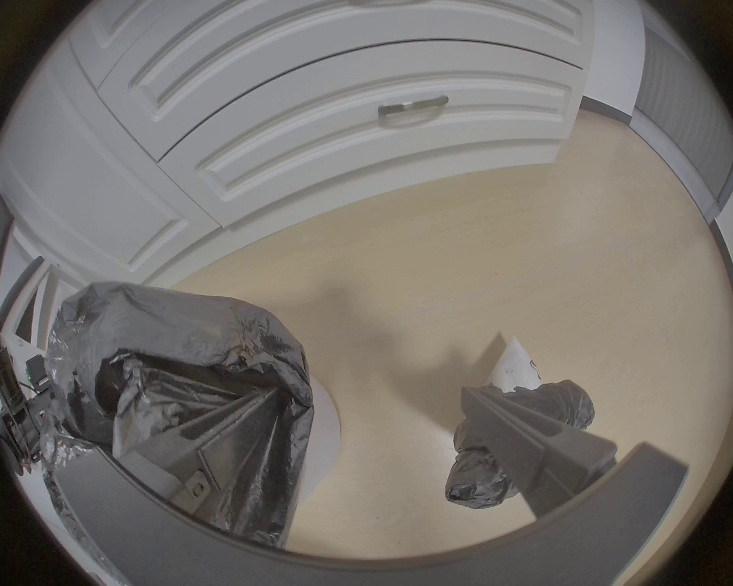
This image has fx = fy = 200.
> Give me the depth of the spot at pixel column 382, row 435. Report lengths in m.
0.217 m.
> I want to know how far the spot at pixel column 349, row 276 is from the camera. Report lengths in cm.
32.1 cm.
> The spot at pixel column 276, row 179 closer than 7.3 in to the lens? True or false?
False.
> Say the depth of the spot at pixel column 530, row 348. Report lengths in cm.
21.4 cm.
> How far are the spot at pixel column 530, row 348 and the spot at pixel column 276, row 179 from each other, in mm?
465 mm.
